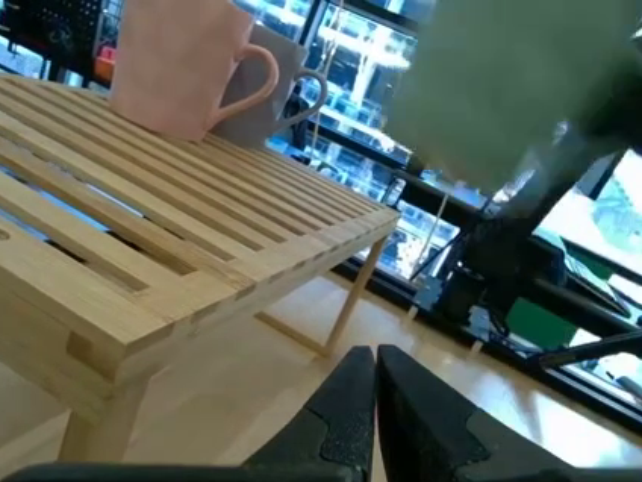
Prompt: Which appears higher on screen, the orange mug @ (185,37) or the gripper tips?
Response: the orange mug @ (185,37)

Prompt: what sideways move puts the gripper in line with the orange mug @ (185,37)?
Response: left by 0.102 metres

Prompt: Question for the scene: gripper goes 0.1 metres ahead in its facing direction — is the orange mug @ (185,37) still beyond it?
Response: yep

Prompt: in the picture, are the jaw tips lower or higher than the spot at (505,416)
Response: higher

